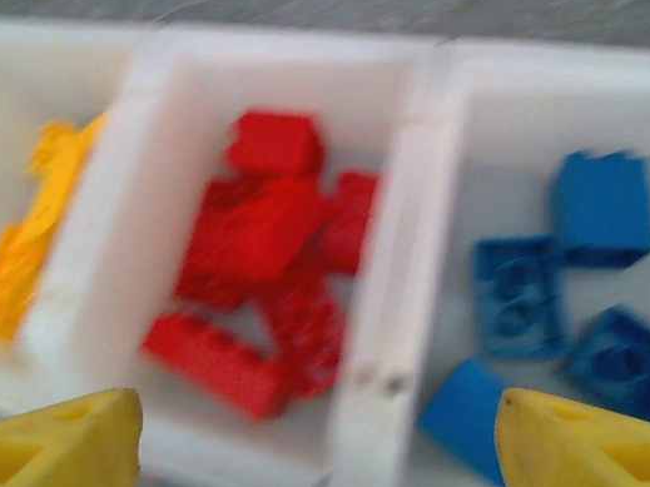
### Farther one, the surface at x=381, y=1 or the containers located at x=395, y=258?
surface at x=381, y=1

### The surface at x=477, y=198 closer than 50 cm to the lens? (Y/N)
Y

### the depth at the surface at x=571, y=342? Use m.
0.209

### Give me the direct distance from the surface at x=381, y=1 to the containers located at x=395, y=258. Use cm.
19.8

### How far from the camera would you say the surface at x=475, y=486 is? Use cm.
19.9

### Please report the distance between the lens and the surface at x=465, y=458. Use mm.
177

